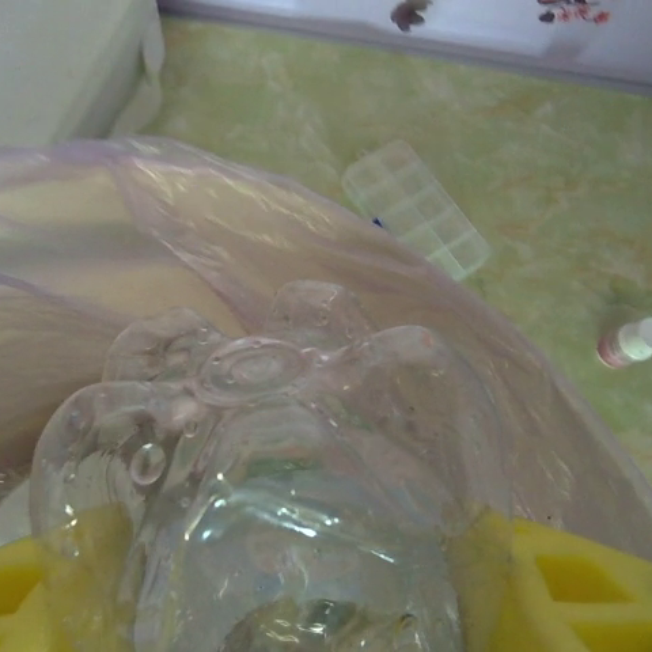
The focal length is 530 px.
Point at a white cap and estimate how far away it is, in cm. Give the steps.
Pixel: (645, 338)
Endpoints: (640, 321), (651, 356)
Apparent size = sqrt((651 - 640)^2 + (356 - 321)^2) = 37 px
Actual size ≈ 2.7 cm
Depth = focal length * actual size / apparent size = 530 * 2.7 / 37 = 38.7 cm
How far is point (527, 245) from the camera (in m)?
0.452
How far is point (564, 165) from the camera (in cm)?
47.7
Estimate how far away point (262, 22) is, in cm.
50.4
